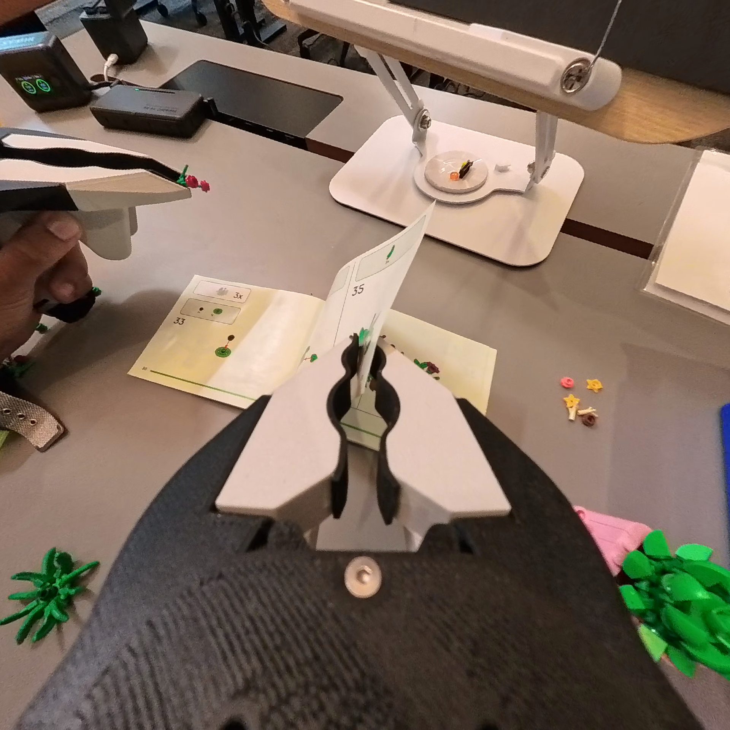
how far away is the white stand @ (474, 221) from the camera in this shot
In mm, please.
Answer: ~289 millimetres
i need the depth for the spot at (575, 494)
In mm, please.
Answer: ~191 millimetres
If you stretched a string from the spot at (634, 534) straight to the white stand @ (474, 221), how long would it be? In mm, please.
Answer: ~261 millimetres
camera distance: the open instruction booklet @ (237, 335) less than the spot at (445, 398)? (yes/no)
Answer: No
Please identify which of the spot at (91, 82) and the spot at (94, 590) is nearest the camera.
Answer: The spot at (94, 590)
Estimate, in the real 3D scene, the distance from the spot at (575, 494) to the open instruction booklet @ (237, 335). In mm, please.
Answer: ~266 millimetres
